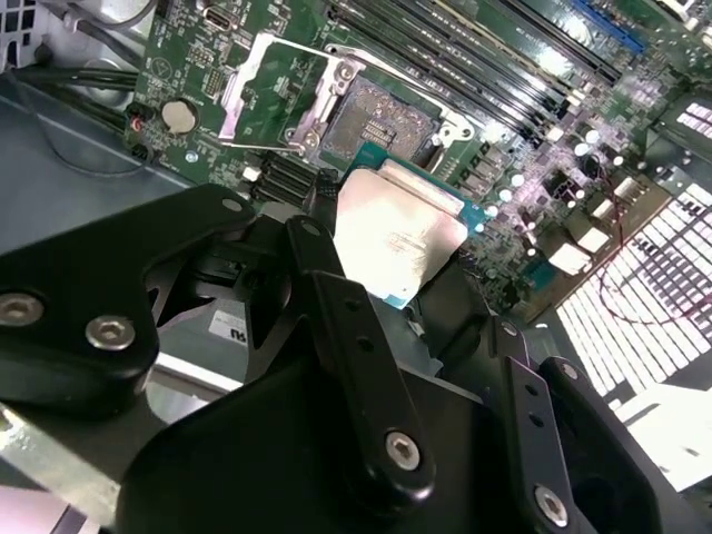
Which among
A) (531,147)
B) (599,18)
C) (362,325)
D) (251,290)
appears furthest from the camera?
(531,147)

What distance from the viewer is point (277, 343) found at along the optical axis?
0.308 feet

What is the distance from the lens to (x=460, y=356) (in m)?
0.12

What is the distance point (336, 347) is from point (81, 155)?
264 mm

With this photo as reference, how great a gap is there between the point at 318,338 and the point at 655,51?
254mm

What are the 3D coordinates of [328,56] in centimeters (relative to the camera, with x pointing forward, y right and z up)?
(24.5, -1.4, 11.6)

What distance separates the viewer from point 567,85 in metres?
0.26

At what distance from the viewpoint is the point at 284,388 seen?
7.2 cm

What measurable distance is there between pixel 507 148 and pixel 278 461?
26.4 centimetres

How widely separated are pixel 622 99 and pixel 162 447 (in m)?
0.30

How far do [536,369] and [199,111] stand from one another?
0.25 metres

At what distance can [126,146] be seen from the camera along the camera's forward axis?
28.4 cm

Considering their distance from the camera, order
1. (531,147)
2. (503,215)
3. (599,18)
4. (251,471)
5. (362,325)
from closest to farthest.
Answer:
(251,471)
(362,325)
(599,18)
(531,147)
(503,215)

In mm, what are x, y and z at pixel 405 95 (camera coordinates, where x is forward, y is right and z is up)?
(261, 30, 101)

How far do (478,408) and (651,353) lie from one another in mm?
191

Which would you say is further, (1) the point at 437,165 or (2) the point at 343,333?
(1) the point at 437,165

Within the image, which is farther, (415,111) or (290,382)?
(415,111)

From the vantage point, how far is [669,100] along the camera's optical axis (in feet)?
0.85

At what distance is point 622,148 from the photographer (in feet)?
0.90

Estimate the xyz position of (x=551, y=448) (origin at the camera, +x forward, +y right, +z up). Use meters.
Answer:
(0.077, 0.035, -0.032)

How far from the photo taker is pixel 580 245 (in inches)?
11.24

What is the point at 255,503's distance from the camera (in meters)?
0.05

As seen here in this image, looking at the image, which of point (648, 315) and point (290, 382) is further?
point (648, 315)
